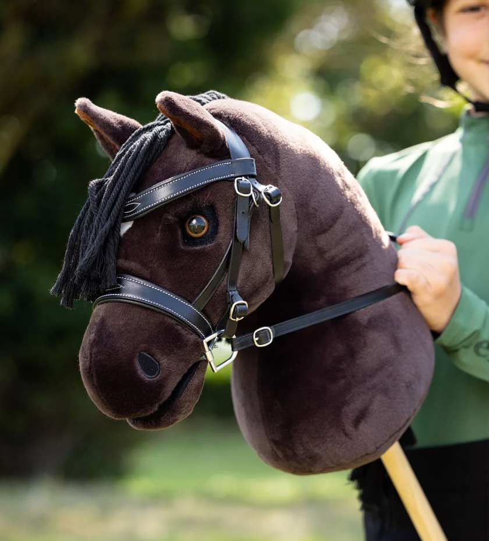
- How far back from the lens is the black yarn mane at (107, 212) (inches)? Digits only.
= 42
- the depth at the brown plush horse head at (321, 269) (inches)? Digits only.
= 47
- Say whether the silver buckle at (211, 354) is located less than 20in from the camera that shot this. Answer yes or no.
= No
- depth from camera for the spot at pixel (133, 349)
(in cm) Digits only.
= 106
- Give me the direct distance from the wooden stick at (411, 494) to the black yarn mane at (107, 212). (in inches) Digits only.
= 19
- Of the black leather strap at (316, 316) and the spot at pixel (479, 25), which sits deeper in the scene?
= spot at pixel (479, 25)
